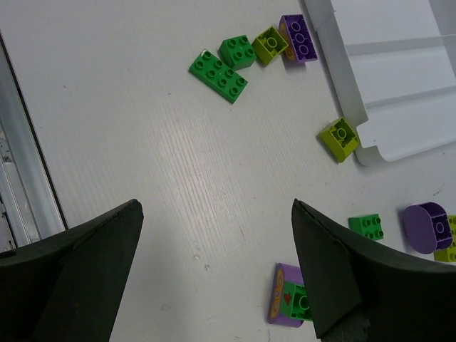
Query: what's the real distance the green square at (295, 306) to the green brick at (208, 68)
(Unit: inches) Roughly is fine.
Result: 11
Query: Report the depth value at the green square at (295, 306). (Unit: inches) Roughly is fine.
Result: 11
Query: Let me know the depth of the green brick at (208, 68). (Unit: inches) Roughly is fine.
Result: 13
